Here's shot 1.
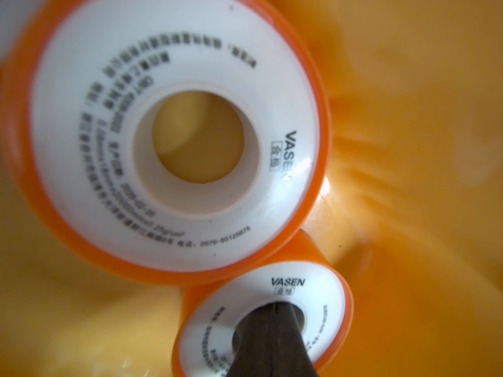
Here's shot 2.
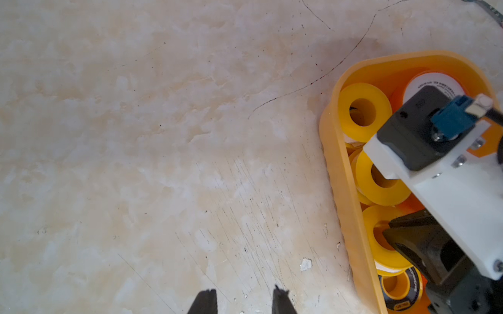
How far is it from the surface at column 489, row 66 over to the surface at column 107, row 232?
approx 485mm
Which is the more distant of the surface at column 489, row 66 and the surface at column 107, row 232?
It would be the surface at column 489, row 66.
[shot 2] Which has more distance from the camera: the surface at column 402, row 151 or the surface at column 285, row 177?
The surface at column 285, row 177 lies farther out.
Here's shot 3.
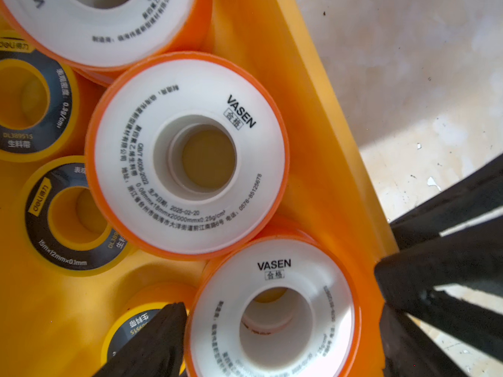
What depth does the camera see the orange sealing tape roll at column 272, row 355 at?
Looks like 104mm.
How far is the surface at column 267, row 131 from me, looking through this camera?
It's roughly 94mm from the lens.
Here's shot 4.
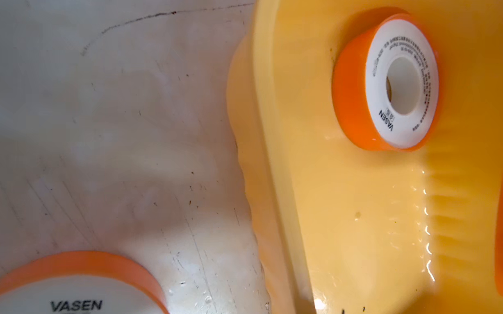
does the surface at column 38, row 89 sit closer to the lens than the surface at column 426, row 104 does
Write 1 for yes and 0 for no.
1
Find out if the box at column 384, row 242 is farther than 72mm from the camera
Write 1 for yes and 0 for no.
1
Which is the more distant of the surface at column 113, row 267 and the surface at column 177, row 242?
The surface at column 177, row 242 lies farther out.
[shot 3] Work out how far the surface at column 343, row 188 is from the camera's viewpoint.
That's 95mm.
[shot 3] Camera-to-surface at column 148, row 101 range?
Close to 91mm.
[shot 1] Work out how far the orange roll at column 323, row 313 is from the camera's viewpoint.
Around 83mm.
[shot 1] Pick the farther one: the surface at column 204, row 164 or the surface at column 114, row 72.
That's the surface at column 204, row 164.
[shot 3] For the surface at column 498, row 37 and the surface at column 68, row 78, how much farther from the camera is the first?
Something like 21mm.
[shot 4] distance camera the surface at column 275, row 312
About 134mm.
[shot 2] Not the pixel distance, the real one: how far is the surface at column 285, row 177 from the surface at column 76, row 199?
Looks like 217mm.
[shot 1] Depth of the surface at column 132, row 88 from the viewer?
I'd say 49mm.
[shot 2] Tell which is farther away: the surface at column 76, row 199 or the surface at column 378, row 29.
That's the surface at column 378, row 29.
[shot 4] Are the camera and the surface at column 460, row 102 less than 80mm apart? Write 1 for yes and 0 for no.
0
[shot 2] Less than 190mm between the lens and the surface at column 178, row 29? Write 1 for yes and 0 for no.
0
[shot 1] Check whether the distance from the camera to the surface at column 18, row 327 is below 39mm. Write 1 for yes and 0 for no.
0
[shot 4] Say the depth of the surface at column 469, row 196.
That's 163mm.
